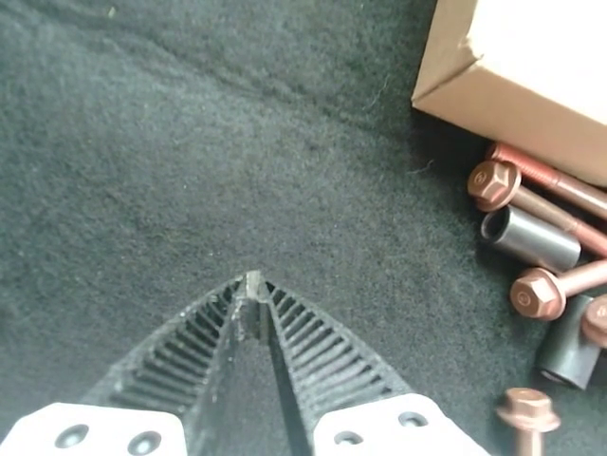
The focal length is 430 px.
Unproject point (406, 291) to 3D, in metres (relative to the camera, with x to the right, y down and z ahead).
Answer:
(0.038, 0.023, 0.144)

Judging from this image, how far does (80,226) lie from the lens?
0.401ft

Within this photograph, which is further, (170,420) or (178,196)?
(178,196)

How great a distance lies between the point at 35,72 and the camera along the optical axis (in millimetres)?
122

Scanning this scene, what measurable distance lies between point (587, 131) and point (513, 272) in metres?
0.05

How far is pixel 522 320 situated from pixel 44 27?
181 millimetres

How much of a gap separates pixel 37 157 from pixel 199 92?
4.9cm

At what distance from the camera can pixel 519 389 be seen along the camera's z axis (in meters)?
0.15

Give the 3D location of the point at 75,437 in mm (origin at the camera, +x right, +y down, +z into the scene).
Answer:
(-36, 36, 71)

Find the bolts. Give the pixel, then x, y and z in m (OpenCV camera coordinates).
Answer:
[493,181], at (0.067, -0.013, 0.145)

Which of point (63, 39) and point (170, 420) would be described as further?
point (63, 39)

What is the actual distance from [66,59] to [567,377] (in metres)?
0.19

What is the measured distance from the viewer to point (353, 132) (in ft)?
0.47

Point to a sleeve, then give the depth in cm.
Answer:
(531, 238), 14.6 cm

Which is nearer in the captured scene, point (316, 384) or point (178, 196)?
point (316, 384)

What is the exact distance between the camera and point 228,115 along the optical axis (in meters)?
0.13

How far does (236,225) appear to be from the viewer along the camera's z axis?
0.13 metres

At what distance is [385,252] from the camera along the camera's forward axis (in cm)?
14.3

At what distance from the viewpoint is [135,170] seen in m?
0.13
